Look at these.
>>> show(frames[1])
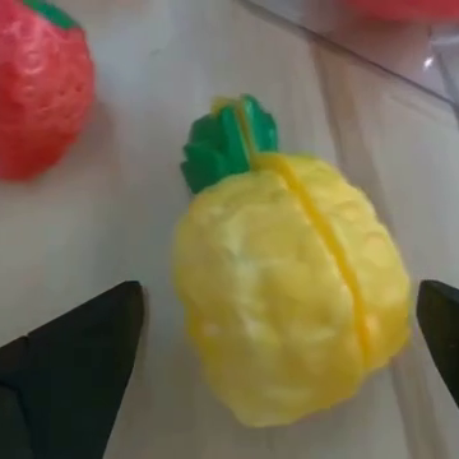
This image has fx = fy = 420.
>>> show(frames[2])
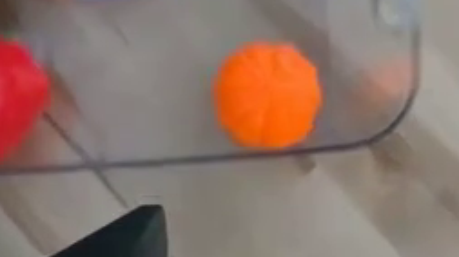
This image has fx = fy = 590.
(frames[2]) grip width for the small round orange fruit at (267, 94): 2 inches
